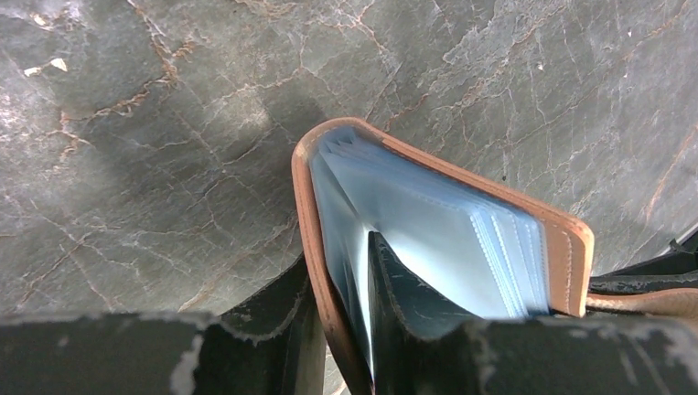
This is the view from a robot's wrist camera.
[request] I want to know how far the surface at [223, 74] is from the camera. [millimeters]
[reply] 118 mm
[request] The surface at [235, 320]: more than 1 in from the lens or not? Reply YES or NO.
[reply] YES
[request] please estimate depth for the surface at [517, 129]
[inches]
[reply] 7.6 in
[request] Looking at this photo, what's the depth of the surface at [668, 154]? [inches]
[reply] 11.3 in
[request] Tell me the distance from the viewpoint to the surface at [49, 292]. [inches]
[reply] 4.6 in
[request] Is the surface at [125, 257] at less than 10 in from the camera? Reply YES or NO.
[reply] YES
